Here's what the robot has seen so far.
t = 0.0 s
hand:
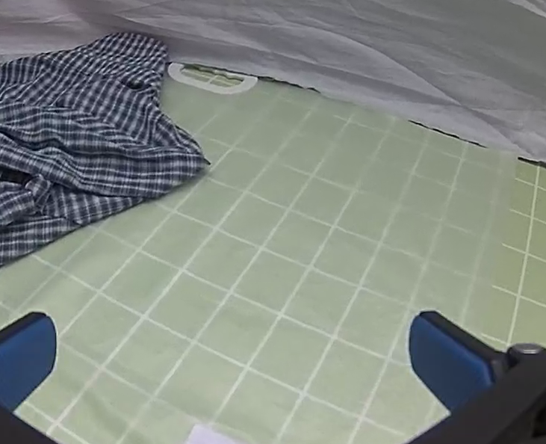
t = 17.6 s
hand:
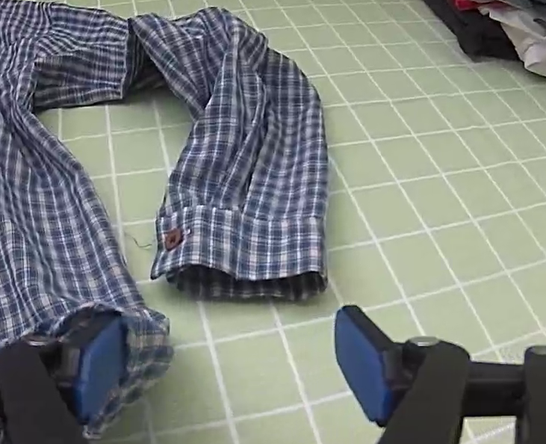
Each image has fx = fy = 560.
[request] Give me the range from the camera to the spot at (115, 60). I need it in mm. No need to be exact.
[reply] 436
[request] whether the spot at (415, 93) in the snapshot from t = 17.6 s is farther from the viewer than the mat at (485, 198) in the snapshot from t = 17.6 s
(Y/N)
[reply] Y
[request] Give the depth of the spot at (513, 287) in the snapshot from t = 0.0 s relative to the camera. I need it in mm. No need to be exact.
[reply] 397
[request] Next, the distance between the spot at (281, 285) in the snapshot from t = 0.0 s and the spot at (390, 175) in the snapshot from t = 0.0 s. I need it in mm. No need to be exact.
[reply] 157
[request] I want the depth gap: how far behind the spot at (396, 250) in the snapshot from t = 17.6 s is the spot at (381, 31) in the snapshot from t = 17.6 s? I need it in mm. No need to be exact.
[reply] 200
